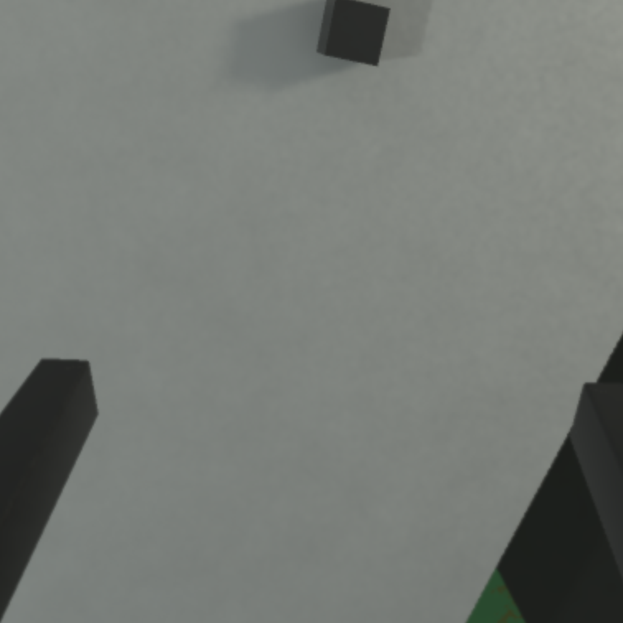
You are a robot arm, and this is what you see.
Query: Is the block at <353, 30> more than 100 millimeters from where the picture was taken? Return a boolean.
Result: True
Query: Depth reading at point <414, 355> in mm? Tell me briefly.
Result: 390 millimeters or so.
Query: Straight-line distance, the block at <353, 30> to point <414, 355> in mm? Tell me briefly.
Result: They're about 171 millimeters apart.
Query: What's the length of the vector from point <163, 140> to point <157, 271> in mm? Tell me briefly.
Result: The distance is about 62 millimeters.
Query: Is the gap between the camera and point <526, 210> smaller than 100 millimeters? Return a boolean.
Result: False
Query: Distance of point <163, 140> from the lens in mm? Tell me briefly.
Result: Maybe 328 millimeters.
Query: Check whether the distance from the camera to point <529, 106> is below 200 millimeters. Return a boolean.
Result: False
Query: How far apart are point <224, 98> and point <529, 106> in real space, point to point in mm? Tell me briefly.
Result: My estimate is 145 millimeters.
